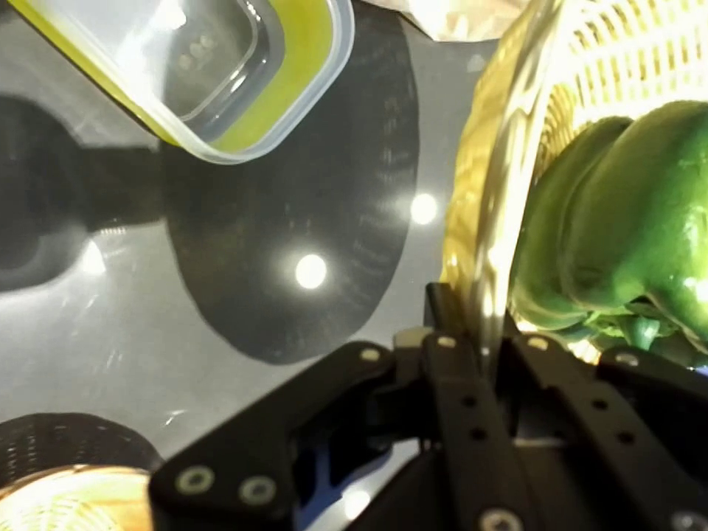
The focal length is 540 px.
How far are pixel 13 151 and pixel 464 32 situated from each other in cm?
30.8

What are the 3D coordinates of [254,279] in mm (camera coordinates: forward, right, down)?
(344, -63, 9)

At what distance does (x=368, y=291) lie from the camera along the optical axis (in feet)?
1.33

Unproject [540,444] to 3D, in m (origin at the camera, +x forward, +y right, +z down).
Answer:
(0.097, 0.034, 0.032)

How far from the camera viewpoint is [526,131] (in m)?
0.13

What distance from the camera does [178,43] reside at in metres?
0.29

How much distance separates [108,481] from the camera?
0.819 ft

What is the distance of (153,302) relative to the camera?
0.31 m

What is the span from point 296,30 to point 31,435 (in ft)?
0.86

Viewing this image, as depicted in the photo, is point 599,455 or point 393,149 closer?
point 599,455

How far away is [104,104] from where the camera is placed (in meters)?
0.28

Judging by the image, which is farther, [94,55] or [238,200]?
[238,200]

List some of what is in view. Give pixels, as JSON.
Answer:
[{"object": "glossy green bell pepper", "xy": [647, 222]}]

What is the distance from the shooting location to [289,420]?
0.10 metres

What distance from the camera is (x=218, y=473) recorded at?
0.09 meters

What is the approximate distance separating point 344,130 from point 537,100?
0.818 ft

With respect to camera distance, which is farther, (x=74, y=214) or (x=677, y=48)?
(x=74, y=214)

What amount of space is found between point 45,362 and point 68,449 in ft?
0.17
